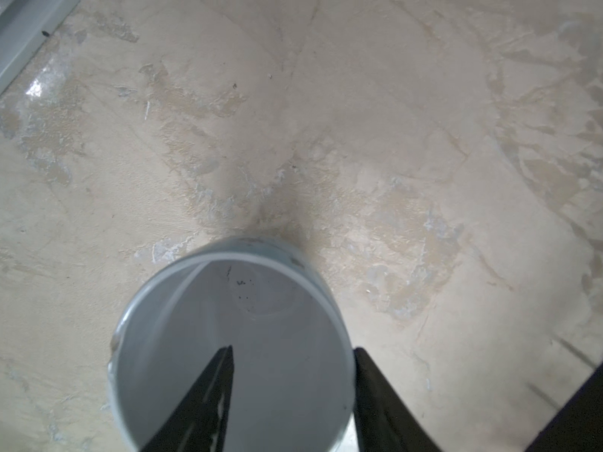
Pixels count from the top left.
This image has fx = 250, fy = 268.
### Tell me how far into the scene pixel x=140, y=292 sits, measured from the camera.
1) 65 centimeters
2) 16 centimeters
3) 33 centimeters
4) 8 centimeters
4

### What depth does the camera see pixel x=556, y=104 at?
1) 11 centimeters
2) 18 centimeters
2

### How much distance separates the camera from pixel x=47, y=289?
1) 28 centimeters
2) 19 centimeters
2

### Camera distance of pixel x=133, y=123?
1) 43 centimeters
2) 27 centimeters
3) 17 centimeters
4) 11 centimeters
3

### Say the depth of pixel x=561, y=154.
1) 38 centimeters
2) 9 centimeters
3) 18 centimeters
3

